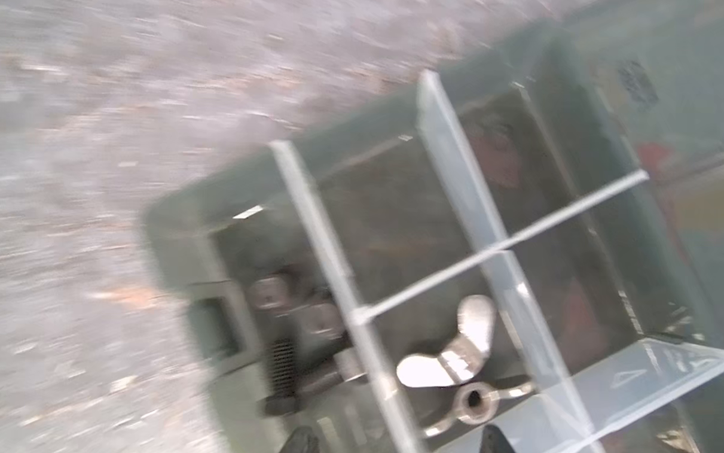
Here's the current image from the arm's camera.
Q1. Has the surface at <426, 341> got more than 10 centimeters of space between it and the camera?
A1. Yes

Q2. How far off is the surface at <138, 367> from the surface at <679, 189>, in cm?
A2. ~29.5 centimeters

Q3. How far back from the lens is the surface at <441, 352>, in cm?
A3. ~18.8 centimeters

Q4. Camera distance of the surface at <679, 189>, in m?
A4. ~0.201 meters

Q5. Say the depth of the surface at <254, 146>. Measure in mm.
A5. ~223 millimeters

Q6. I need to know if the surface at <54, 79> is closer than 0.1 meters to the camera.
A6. No

